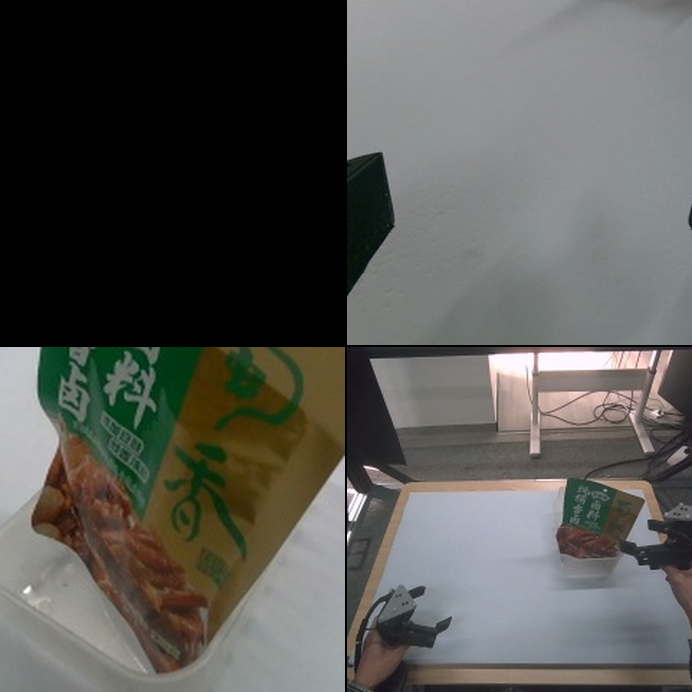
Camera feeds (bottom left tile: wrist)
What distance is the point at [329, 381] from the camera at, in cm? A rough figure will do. Somewhere near 11cm.
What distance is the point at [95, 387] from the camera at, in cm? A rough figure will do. Somewhere near 19cm.
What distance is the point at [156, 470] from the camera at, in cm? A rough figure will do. Somewhere near 18cm.
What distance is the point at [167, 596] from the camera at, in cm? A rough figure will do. Somewhere near 20cm.
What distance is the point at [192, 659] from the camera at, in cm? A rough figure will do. Somewhere near 21cm.
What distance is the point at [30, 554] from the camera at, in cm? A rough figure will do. Somewhere near 29cm.
